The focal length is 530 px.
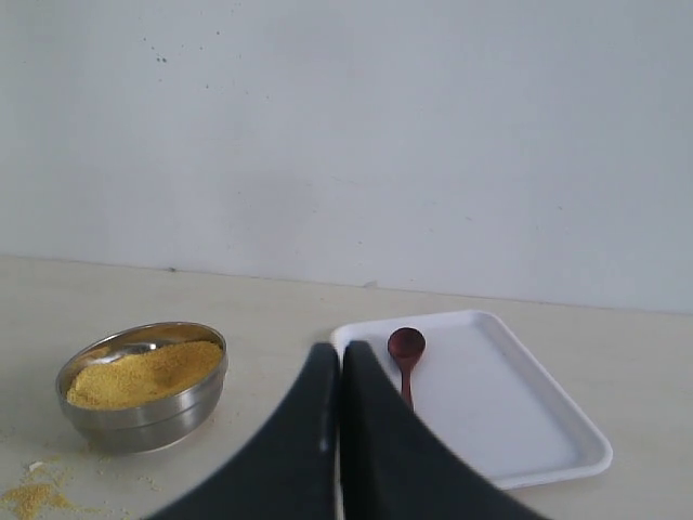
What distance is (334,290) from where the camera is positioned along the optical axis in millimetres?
750

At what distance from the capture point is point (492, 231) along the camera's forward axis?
0.67 meters

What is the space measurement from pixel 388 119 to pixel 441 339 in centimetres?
27.0

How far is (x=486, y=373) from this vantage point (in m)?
0.54

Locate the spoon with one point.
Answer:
(406,358)

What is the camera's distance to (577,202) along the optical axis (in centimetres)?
62.0

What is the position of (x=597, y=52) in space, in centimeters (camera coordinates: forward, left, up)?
(55.7, -26.1, 19.1)

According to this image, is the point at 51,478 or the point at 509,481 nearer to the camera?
the point at 509,481

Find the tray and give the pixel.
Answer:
(497,405)

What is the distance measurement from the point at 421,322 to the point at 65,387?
1.231ft

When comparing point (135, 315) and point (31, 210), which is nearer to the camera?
point (135, 315)

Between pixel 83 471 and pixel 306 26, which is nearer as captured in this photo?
pixel 83 471

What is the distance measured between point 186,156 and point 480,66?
1.375 ft

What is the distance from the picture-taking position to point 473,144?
63.2cm

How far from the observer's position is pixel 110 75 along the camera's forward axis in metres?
0.75

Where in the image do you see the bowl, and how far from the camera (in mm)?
(144, 385), 487 mm

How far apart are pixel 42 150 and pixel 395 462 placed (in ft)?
3.04

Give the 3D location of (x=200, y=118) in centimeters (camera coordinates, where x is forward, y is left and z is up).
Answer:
(73.5, 19.7, 16.3)

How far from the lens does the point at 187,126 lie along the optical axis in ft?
2.45

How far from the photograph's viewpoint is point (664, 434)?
0.45m
